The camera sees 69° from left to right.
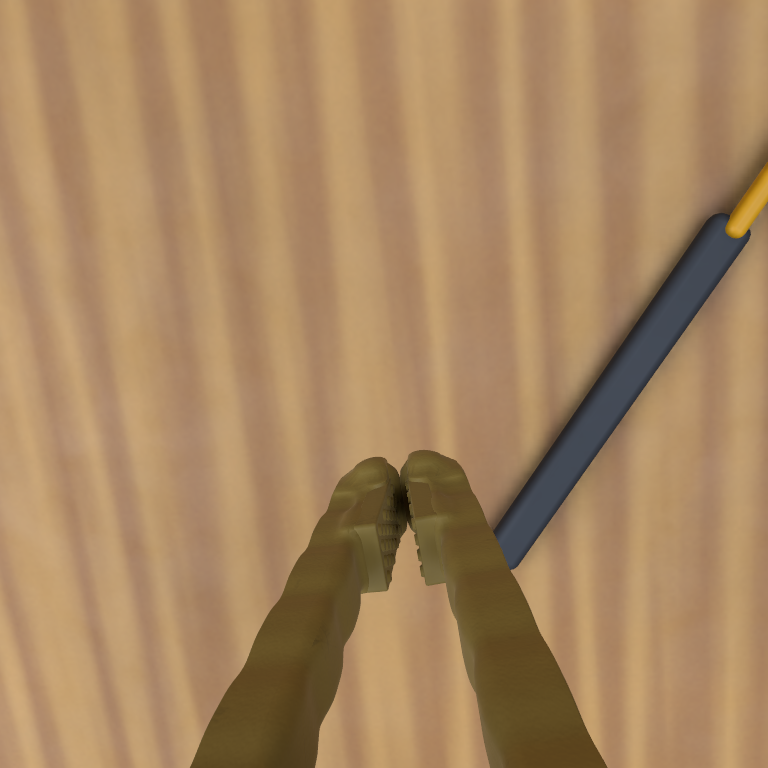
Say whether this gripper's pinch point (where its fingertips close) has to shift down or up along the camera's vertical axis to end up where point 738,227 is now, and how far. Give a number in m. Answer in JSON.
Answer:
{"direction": "up", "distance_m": 0.110}

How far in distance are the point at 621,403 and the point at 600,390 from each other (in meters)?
0.013

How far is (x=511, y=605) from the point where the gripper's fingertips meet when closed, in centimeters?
7.7

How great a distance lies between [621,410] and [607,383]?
16mm

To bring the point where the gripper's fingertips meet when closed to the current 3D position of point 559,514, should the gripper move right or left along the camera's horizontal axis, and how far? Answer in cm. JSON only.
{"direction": "right", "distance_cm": 9.5}

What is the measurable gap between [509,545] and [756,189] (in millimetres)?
218

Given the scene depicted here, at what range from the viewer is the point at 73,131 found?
0.968 ft

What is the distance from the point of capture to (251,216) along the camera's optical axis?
0.981 feet

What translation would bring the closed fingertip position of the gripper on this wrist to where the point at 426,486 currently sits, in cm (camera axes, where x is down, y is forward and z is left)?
(-0.6, -2.0, -0.5)

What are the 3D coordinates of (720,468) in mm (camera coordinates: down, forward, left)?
(47, 313, -188)

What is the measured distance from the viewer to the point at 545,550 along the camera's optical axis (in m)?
0.328

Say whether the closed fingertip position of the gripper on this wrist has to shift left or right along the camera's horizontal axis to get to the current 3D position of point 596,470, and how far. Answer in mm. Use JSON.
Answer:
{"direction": "right", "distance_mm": 114}

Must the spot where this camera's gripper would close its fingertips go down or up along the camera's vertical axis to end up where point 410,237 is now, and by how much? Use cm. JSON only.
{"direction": "up", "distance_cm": 11.2}

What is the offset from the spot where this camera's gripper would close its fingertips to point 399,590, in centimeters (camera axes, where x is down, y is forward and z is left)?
(9.0, 16.7, -0.3)

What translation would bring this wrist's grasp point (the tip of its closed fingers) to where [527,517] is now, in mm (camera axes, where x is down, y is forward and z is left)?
(40, 140, -73)

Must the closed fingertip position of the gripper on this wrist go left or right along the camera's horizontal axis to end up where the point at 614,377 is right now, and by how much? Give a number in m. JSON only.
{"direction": "right", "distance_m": 0.114}

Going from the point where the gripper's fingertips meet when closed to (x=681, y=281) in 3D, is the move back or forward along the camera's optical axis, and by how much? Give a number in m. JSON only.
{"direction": "forward", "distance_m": 0.112}

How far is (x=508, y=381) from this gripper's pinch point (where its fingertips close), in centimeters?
15.7

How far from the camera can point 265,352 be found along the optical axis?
0.313m

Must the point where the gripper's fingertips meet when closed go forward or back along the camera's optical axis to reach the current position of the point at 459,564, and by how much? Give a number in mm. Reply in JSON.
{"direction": "back", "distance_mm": 58}
